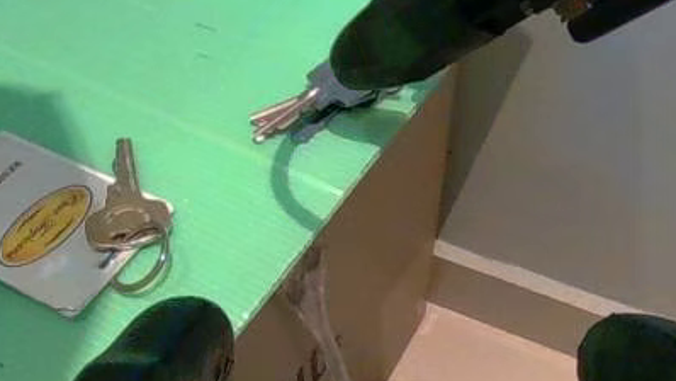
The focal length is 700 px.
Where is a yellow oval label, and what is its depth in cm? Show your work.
Location: (48, 221)
Opposite edges: (0, 262), (89, 188)
Apparent size = sqrt((89 - 0)^2 + (262 - 188)^2) = 116 px
Real size: about 3.7 cm
Distance = focal length * real size / apparent size = 700 * 3.7 / 116 = 22.3 cm
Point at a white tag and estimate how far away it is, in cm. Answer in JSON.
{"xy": [11, 208], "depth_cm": 23.1}
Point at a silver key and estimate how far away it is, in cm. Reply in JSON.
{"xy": [131, 221], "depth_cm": 22.8}
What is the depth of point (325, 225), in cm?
24.0
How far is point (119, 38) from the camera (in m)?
0.28
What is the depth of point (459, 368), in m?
0.83
